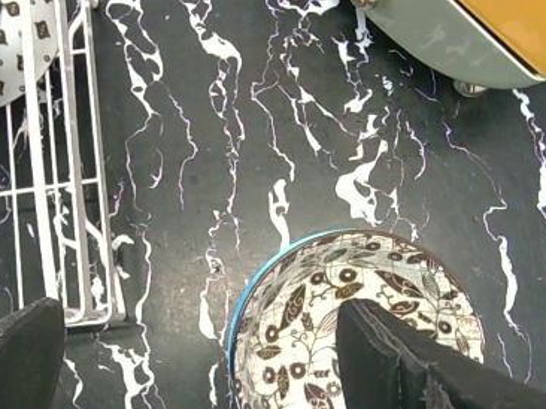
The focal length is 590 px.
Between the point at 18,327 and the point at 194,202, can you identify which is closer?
the point at 18,327

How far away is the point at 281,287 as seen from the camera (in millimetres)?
280

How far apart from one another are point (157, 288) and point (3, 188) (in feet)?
0.42

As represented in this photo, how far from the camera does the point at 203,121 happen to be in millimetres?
405

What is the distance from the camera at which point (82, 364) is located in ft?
1.21

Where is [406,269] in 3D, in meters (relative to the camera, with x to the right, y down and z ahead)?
(0.063, 0.031, 0.285)

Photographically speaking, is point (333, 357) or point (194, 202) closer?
point (333, 357)

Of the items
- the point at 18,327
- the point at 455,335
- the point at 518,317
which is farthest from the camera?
the point at 518,317

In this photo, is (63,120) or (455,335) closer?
(455,335)

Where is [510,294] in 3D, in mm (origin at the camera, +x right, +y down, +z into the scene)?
(153, 59, 386)

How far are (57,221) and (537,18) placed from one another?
11.82 inches

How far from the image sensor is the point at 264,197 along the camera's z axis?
39.5 cm

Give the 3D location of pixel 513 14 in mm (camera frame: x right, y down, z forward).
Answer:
(116, -91, 297)

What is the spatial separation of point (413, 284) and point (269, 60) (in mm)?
201

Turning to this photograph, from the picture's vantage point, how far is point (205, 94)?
1.343 ft

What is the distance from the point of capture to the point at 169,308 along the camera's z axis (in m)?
0.38

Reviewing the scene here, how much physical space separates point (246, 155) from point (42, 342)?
0.932ft

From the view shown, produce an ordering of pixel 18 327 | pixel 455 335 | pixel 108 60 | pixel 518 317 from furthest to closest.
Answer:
1. pixel 108 60
2. pixel 518 317
3. pixel 455 335
4. pixel 18 327

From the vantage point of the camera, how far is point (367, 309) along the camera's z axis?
13.3 cm

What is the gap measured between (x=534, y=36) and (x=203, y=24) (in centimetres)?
21.9

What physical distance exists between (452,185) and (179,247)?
186 mm

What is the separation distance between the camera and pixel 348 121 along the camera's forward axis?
0.41 meters

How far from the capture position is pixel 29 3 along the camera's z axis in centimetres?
31.7
